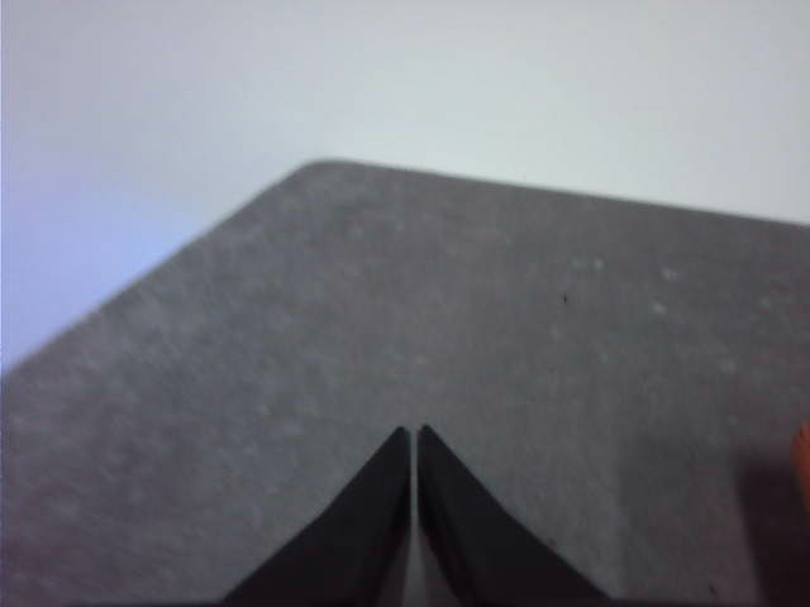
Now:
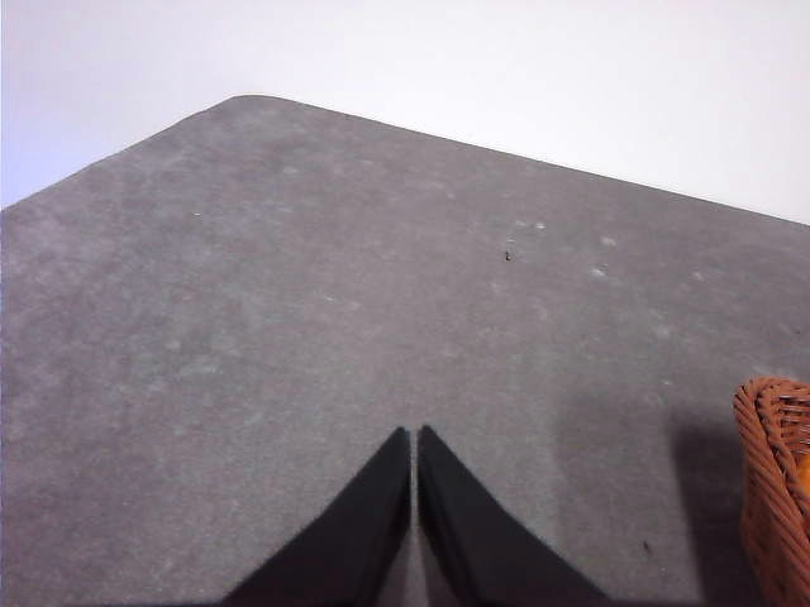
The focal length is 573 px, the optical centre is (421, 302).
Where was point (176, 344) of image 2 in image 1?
[264, 408]
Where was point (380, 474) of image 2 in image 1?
on the gripper
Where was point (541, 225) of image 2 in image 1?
[599, 263]
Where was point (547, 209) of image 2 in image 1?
[604, 246]
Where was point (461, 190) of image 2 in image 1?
[517, 234]
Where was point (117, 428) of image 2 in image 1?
[220, 488]
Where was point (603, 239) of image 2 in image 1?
[663, 272]
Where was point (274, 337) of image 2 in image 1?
[348, 396]
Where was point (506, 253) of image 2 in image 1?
[564, 295]
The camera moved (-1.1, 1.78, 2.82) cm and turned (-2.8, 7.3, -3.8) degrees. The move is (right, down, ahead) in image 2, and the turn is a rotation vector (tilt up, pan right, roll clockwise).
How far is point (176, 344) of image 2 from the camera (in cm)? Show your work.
Same point in image 1: (264, 408)
Lens distortion: small
Corrected for the turn = (264, 408) rotated by (2.8, -7.3, 3.8) degrees = (178, 370)
Parallax in y = 370 - 344 = 26 px
Pixels from centre = 370 - 302 = 68 px
Depth = (focal length * move down - pixels from centre * move ahead) / parallax = (573 * 1.78 - 68 * 2.82) / 26 = (1019.94 - 191.76) / 26 = 828.18 / 26 = 31.9 cm
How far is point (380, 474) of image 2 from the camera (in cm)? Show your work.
Same point in image 1: it moves with the camera, so can't triangulate
Depth by eye ≈ 10.3 cm
